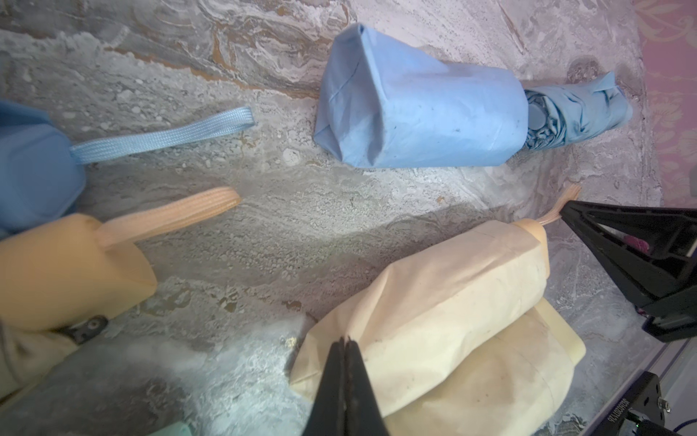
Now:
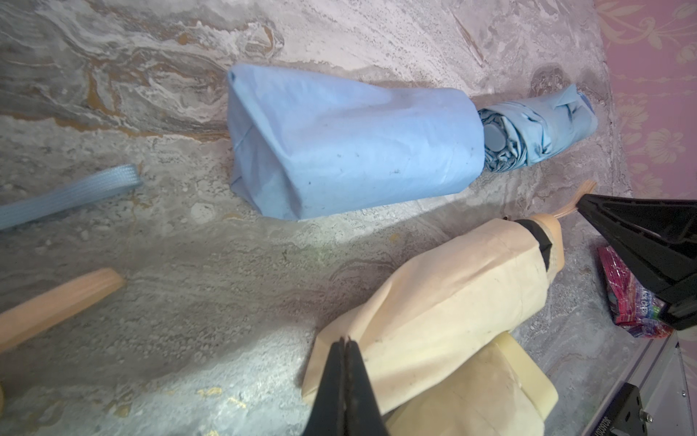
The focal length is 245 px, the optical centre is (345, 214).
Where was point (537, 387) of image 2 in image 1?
[567, 339]
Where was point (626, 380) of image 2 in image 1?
[646, 369]
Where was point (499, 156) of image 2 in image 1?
[538, 134]
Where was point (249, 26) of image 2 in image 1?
[331, 4]
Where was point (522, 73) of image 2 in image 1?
[559, 63]
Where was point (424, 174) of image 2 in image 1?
[478, 137]
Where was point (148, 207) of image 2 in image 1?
[252, 147]
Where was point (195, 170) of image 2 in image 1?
[286, 121]
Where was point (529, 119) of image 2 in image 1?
[570, 99]
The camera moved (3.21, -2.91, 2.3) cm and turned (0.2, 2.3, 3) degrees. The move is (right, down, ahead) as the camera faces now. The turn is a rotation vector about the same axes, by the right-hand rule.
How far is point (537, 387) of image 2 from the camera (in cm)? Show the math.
Match in image 1: (567, 339)
Lens distortion: small, but non-square pixels can throw off triangulation
Estimated depth ≈ 16.0 cm
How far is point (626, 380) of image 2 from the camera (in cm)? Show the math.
Match in image 1: (646, 369)
Lens distortion: small, but non-square pixels can throw off triangulation
Estimated depth ≈ 32.1 cm
